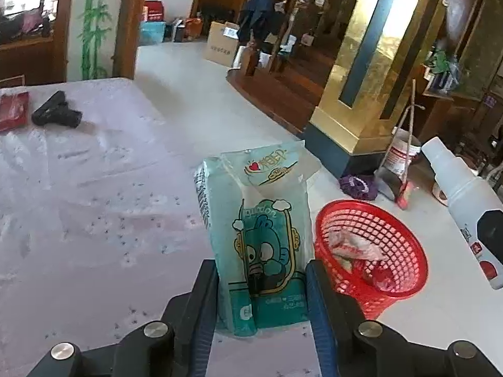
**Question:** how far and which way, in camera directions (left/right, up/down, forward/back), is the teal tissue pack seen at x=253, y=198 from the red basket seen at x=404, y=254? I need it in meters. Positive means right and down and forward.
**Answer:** (-0.254, -0.118, -0.409)

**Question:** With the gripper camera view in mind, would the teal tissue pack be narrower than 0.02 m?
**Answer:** Nope

